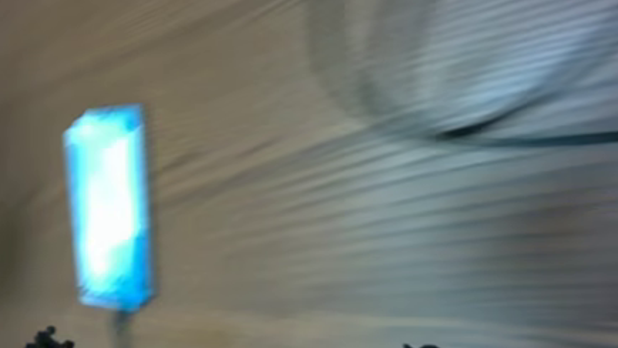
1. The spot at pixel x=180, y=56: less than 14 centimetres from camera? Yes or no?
no
